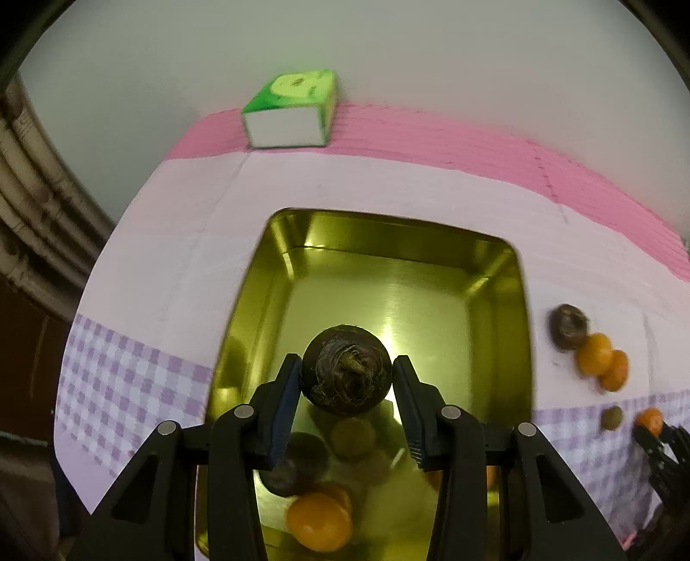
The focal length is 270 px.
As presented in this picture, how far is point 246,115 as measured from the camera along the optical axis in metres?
0.235

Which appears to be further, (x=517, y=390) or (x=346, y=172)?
(x=346, y=172)

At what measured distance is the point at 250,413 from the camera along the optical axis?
75 mm

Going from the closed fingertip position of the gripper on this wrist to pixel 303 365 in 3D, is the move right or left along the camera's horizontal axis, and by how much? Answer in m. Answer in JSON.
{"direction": "left", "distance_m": 0.018}

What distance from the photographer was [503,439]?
0.212 feet

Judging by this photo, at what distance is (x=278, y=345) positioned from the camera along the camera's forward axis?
0.176 metres

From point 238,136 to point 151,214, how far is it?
0.523 feet

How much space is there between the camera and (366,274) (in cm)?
19.9

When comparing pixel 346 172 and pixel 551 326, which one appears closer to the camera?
pixel 551 326

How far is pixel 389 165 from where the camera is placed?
0.260 meters

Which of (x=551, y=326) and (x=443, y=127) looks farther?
(x=443, y=127)

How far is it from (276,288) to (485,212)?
0.208 meters

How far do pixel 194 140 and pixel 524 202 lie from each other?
460 mm

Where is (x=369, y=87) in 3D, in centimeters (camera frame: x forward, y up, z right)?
(29.8, 29.5, 3.5)

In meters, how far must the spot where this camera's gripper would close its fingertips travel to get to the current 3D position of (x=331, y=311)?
0.061

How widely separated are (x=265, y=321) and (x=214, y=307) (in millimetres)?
47

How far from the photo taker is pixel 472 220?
0.224 m

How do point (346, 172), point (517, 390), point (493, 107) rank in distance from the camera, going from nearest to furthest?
point (517, 390), point (346, 172), point (493, 107)

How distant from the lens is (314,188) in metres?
0.244

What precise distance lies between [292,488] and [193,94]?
0.546 m

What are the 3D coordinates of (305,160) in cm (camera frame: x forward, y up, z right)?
(26.6, 14.6, -4.4)

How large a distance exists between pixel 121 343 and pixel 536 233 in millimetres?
420

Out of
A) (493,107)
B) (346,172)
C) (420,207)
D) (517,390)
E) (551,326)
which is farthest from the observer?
(493,107)

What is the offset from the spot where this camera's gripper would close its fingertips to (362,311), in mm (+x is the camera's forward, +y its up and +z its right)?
(56, 21, 13)

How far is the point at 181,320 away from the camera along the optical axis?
184 mm

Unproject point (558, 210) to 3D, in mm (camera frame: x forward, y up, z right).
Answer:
(236, 100, 262)

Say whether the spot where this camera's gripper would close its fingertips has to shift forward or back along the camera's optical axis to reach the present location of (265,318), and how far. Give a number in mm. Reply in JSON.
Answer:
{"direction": "forward", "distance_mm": 51}
